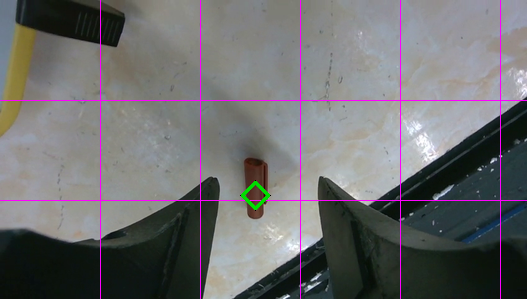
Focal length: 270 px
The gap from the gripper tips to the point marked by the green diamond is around 24 mm.
